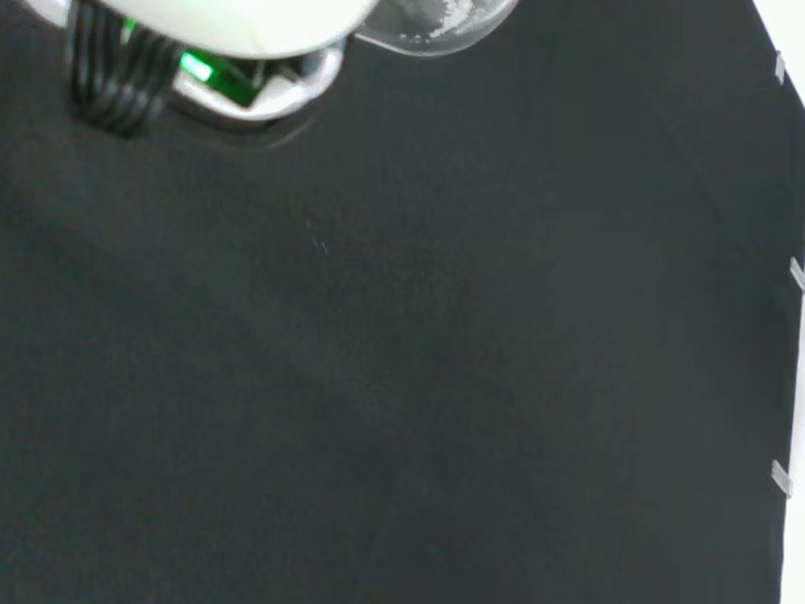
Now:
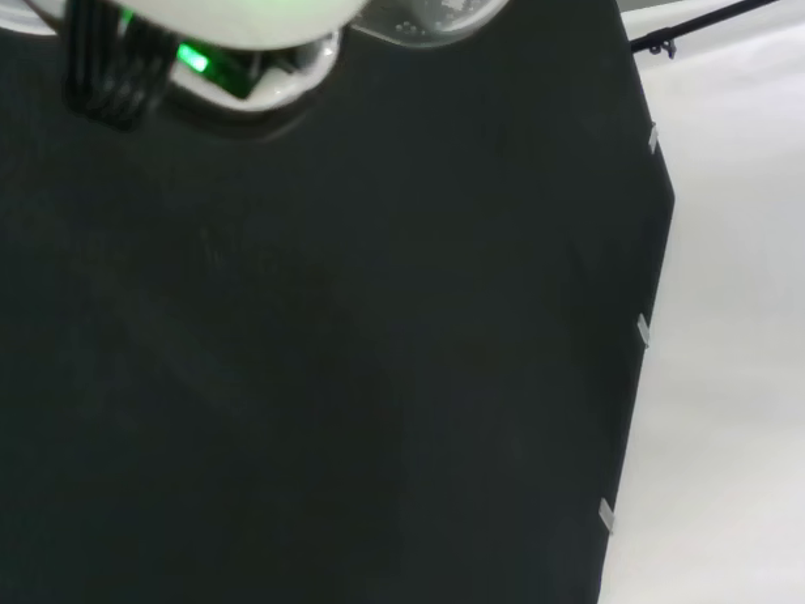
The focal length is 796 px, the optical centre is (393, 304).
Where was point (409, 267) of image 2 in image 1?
[525, 236]
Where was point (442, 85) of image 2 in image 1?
[537, 43]
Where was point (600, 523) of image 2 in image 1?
[774, 486]
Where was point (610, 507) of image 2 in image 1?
[784, 469]
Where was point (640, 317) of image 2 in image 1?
[793, 261]
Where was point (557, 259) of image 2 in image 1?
[688, 210]
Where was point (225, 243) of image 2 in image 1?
[331, 233]
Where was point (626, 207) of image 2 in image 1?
[760, 145]
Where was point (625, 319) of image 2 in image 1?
[777, 269]
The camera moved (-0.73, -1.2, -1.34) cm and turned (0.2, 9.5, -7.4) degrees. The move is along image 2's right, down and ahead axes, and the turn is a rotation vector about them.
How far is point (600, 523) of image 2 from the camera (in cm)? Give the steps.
Match in image 1: (774, 486)
Lens distortion: small
With the camera's turn undone = (774, 486) rotated by (-0.2, -9.5, 7.4) degrees = (598, 515)
Shift in y = 515 − 523 = -8 px, too small to triangulate
Depth ≈ 84.0 cm
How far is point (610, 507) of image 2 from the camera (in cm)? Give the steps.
Match in image 1: (784, 469)
Lens distortion: small
With the camera's turn undone = (784, 469) rotated by (-0.2, -9.5, 7.4) degrees = (609, 500)
Shift in y = 500 − 507 = -7 px, too small to triangulate
Depth ≈ 86.9 cm
